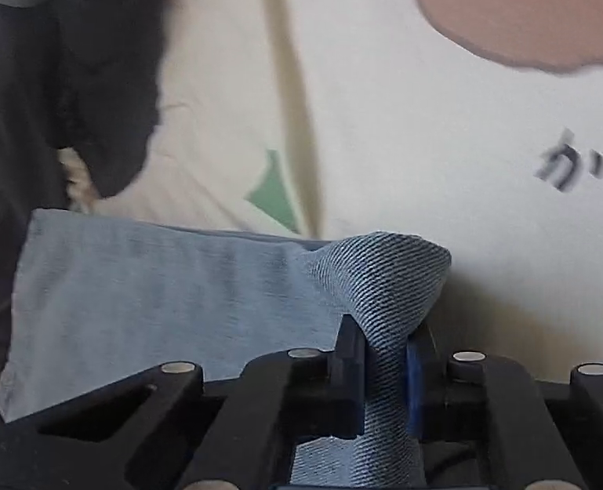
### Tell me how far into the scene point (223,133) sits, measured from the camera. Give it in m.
about 0.358m

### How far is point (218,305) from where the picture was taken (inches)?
about 11.4in

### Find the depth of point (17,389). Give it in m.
about 0.478m

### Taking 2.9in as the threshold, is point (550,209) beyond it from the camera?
yes

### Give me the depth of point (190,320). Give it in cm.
about 30.6cm

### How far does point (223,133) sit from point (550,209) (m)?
about 0.232m

